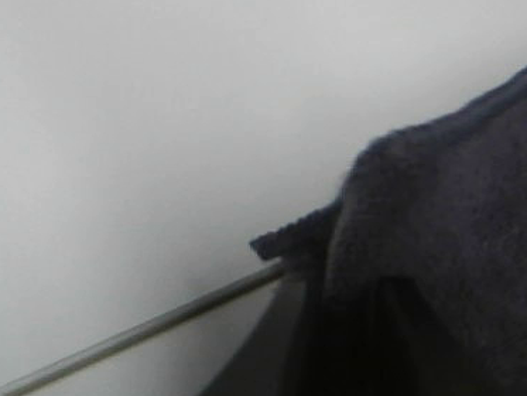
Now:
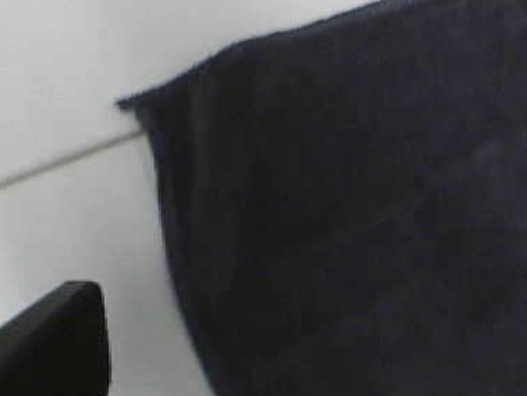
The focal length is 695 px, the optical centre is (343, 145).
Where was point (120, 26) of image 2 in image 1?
[140, 145]
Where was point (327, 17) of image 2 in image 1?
[414, 123]
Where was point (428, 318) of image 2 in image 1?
out of view
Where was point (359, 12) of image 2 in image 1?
[457, 115]
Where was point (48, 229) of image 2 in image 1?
out of view
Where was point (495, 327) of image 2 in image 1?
out of view
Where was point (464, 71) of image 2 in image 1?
out of view
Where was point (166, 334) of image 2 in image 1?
out of view
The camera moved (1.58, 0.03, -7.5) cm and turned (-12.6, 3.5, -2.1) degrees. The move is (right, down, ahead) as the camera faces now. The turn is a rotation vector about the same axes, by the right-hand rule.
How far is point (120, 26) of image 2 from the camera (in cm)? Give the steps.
Same point in image 1: (140, 145)
Lens distortion: small
Without the rotation = (140, 145) rotated by (12.6, -3.5, 2.1) degrees = (90, -21)
Shift in y = -21 - 26 = -47 px
Pixels from centre = -21 - 145 = -166 px
Depth = (focal length * move down - pixels from centre * move ahead) / shift = (695 * 0.03 - (-166) * (-7.5)) / (-47) = (20.85 - 1245) / (-47) = -1224.15 / (-47) = 26.0 cm
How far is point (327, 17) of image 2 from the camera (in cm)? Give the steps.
Same point in image 1: (414, 123)
Lens distortion: small
Without the rotation = (414, 123) rotated by (12.6, -3.5, 2.1) degrees = (376, -31)
Shift in x = 376 - 327 = 49 px
Pixels from centre = 376 - 343 = 33 px
Depth = (focal length * move right - pixels from centre * move ahead) / shift = (695 * 1.58 - 33 * (-7.5)) / 49 = (1098.1 - (-247.5)) / 49 = 1345.6 / 49 = 27.5 cm
